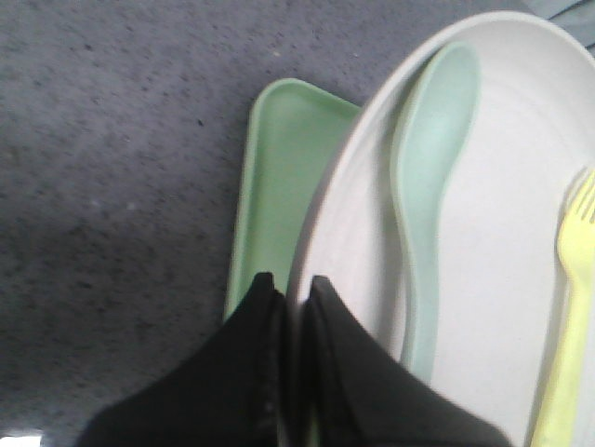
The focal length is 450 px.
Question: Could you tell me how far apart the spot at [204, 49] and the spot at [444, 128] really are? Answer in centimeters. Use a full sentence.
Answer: The distance from the spot at [204, 49] to the spot at [444, 128] is 15.0 cm.

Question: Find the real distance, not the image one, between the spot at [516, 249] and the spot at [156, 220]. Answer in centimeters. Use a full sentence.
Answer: Going straight from the spot at [516, 249] to the spot at [156, 220] covers 16.6 cm.

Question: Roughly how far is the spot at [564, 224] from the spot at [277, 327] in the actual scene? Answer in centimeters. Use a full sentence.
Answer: The distance from the spot at [564, 224] to the spot at [277, 327] is 18.3 cm.

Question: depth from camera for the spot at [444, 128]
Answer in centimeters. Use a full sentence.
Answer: The depth of the spot at [444, 128] is 16.8 cm.

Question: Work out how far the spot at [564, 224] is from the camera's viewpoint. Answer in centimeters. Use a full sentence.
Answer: Judging by eye, the spot at [564, 224] is 22.0 cm from the camera.

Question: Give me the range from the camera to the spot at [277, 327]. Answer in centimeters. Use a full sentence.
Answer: The spot at [277, 327] lies at roughly 9.5 cm from the camera.

